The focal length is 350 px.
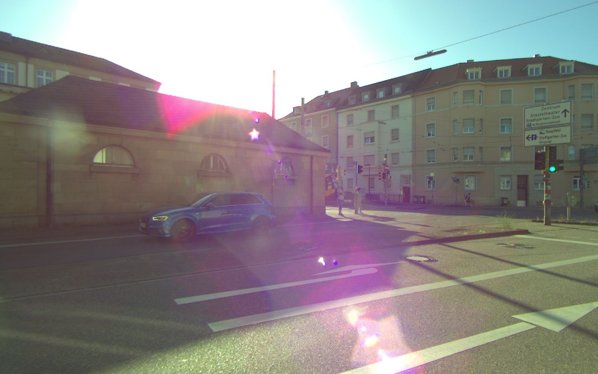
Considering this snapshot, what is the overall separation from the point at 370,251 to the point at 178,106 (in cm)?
1240

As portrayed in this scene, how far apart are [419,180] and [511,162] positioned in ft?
35.6

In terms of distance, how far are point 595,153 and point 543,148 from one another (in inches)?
236

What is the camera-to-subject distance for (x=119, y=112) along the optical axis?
13920mm

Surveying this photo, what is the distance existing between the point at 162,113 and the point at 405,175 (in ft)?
137

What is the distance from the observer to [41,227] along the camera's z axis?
11237 mm

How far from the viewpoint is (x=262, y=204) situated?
1154 cm

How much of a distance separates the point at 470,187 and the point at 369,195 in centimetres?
1250

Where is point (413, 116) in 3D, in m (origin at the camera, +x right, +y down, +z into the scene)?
(15.85, -9.34, 48.76)

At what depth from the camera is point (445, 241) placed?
9.71 meters

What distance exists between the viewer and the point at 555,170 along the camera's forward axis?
140ft

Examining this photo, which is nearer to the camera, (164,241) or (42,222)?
(164,241)

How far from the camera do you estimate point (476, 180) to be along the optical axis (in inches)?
1745

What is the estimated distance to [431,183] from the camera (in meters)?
47.2

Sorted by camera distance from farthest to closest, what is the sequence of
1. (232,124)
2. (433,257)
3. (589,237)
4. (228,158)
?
(232,124) > (228,158) > (589,237) > (433,257)

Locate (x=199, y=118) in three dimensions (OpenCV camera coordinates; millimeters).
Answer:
(-4748, -3156, 16677)

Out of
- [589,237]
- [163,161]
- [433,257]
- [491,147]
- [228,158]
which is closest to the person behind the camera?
[433,257]

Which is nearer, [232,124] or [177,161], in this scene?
[177,161]

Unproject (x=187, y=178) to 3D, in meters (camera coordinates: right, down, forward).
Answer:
(-4.89, -0.37, 15.31)

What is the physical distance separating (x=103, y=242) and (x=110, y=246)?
82cm

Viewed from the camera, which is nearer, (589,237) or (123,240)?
(123,240)

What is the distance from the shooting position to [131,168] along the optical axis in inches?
531

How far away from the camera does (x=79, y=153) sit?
12.4 meters
